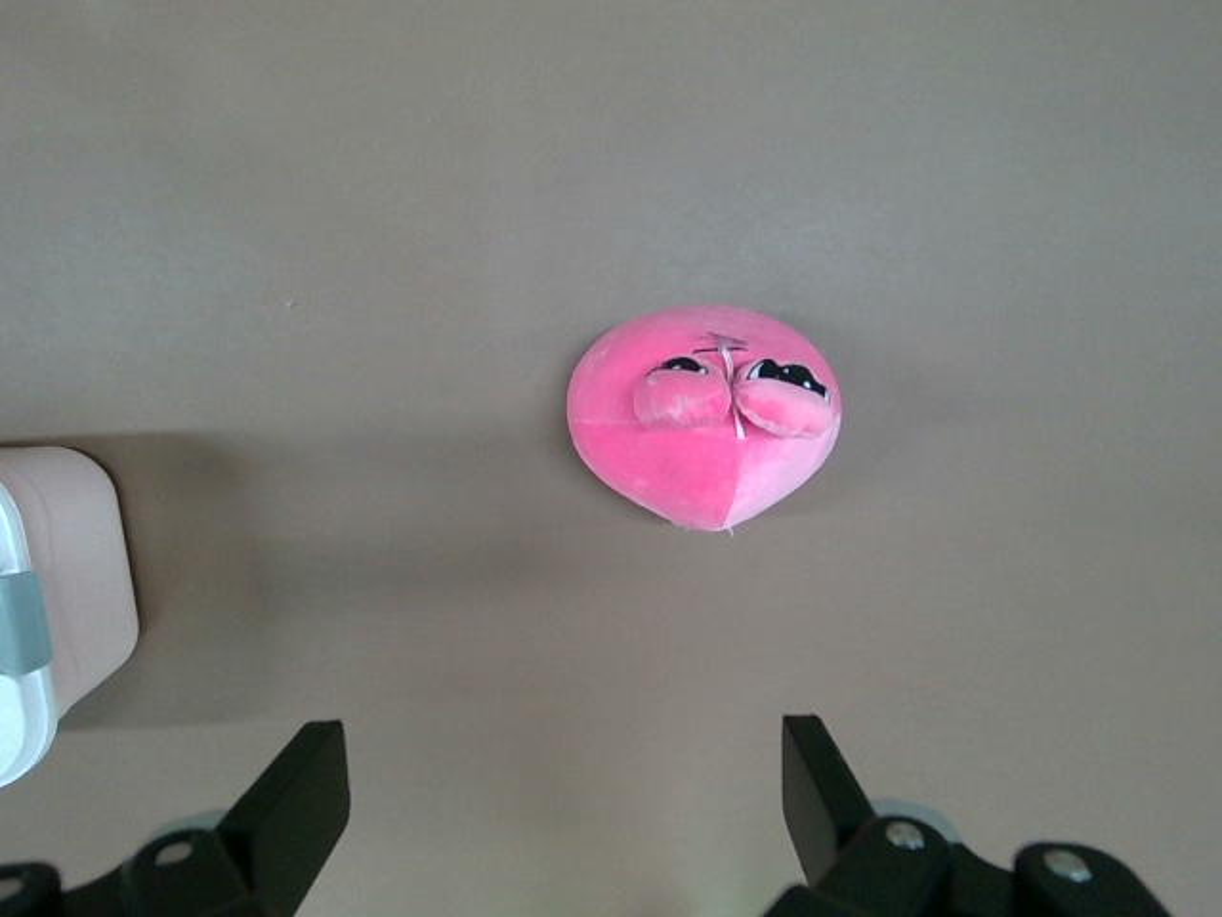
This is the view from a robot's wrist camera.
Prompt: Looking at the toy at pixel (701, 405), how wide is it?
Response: Best guess: 17.4 cm.

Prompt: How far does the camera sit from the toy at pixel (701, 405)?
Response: Around 38.8 cm.

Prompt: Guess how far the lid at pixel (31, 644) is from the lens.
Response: The camera is 46.4 cm from the lid at pixel (31, 644).

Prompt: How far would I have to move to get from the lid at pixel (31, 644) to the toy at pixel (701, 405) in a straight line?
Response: Best guess: 44.7 cm.

